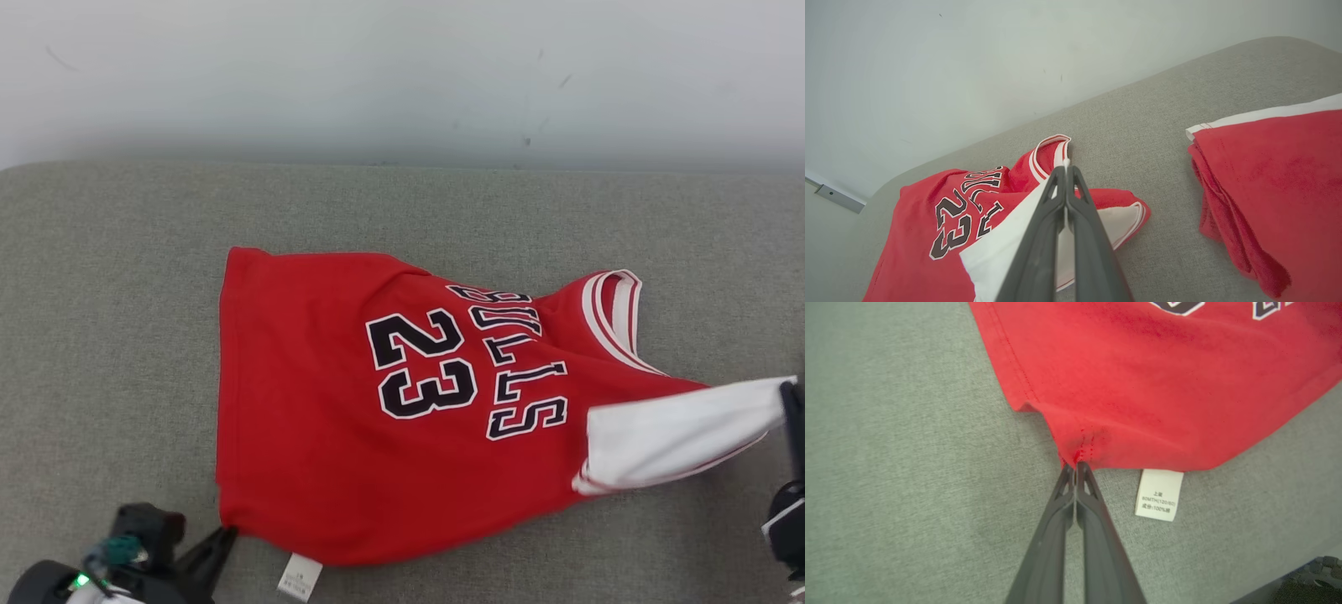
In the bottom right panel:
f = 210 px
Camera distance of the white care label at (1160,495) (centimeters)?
~12.3 cm
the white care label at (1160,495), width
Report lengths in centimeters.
~2.7 cm
